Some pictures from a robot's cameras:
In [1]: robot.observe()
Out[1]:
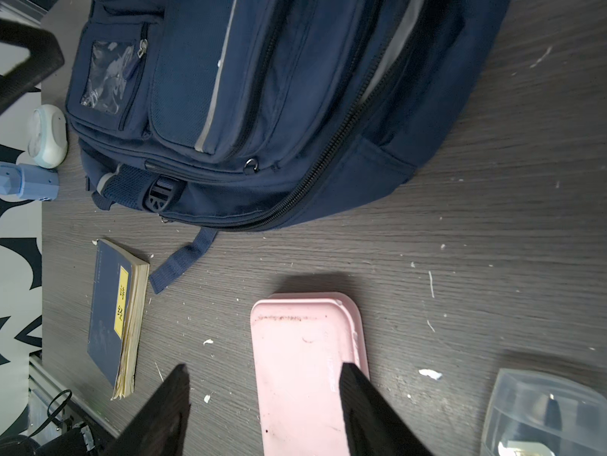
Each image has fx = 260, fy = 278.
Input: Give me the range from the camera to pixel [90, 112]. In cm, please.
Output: ~26.4 cm.
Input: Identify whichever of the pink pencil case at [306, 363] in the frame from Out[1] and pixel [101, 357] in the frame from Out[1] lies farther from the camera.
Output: Pixel [101, 357] in the frame from Out[1].
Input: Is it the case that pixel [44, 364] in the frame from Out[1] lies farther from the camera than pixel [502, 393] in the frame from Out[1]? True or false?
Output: True.
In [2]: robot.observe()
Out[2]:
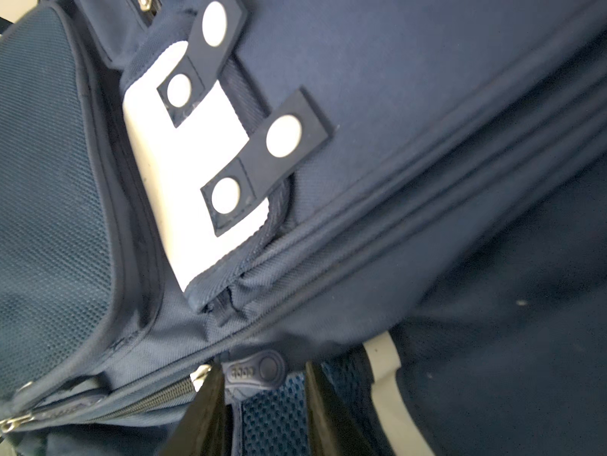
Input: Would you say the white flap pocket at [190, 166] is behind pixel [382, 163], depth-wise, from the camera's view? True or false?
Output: True.
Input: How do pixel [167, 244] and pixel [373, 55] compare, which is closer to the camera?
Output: Pixel [373, 55].
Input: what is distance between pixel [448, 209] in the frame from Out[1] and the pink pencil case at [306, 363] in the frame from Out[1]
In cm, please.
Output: ~14.1 cm.
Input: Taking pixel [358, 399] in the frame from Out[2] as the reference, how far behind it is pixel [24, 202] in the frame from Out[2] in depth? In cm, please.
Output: ~2.1 cm.
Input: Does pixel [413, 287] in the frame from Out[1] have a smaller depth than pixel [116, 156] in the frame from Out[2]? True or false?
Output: False.
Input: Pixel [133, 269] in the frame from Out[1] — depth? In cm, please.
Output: ~31.0 cm.
